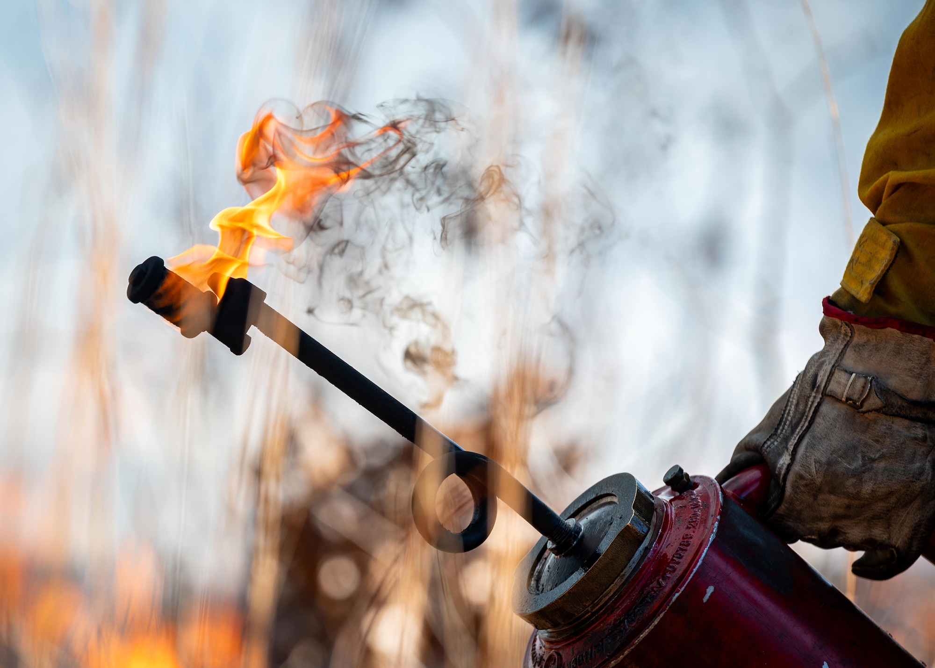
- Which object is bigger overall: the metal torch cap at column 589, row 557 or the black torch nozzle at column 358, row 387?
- The black torch nozzle comes out bigger.
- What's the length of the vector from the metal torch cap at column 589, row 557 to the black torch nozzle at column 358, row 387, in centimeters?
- ~16.6 cm
